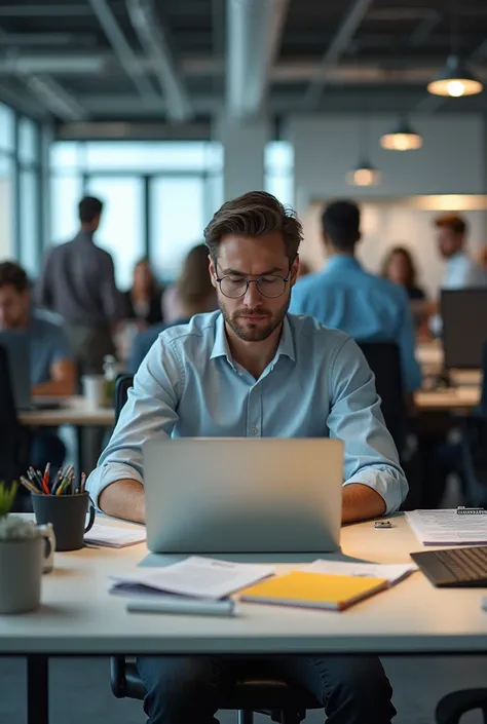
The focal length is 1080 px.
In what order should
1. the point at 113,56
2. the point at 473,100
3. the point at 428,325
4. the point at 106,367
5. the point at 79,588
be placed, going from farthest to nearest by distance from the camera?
the point at 473,100 → the point at 113,56 → the point at 428,325 → the point at 106,367 → the point at 79,588

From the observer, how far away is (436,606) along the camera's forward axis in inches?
60.5

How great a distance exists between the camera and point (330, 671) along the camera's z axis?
5.84ft

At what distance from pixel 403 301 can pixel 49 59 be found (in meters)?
7.83

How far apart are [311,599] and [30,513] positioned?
83cm

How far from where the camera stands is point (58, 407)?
14.6 feet

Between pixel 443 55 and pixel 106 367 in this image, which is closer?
pixel 106 367

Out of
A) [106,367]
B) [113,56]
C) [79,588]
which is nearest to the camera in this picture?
[79,588]

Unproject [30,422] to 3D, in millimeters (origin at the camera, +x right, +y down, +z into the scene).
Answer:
(-835, 237, 4238)

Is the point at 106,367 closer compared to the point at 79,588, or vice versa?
the point at 79,588

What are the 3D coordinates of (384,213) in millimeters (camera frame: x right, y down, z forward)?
(1734, -1829, 13281)

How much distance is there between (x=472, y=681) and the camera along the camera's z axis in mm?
3170

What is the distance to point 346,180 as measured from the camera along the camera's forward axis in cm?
1316

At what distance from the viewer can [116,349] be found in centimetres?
794

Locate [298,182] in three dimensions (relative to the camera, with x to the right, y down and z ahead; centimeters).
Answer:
(67, -219, 1320)

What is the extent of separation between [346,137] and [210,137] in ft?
10.1

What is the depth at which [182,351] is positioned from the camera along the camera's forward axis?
7.67 feet

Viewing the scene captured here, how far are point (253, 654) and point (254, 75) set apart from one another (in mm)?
9844

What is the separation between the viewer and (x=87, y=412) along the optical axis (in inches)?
170

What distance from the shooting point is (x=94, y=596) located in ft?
5.23

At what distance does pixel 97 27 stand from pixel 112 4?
128 cm

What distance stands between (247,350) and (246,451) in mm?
667

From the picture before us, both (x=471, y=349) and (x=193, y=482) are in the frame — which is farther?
(x=471, y=349)
